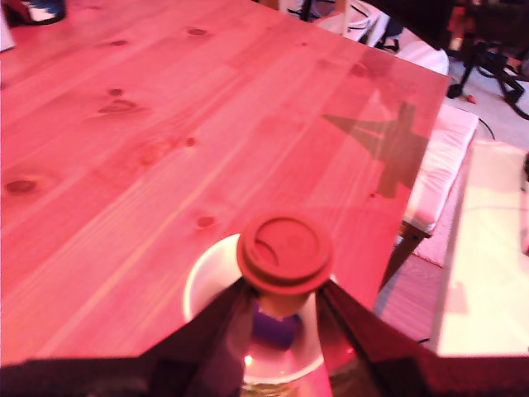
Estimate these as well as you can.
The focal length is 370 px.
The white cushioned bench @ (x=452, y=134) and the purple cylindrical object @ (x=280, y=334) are 0.822 m apart.
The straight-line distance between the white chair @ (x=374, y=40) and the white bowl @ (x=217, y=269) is 1.857 m.
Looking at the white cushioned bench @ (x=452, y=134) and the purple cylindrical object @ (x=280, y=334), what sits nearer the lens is the purple cylindrical object.
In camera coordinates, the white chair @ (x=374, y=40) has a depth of 1.793 m.
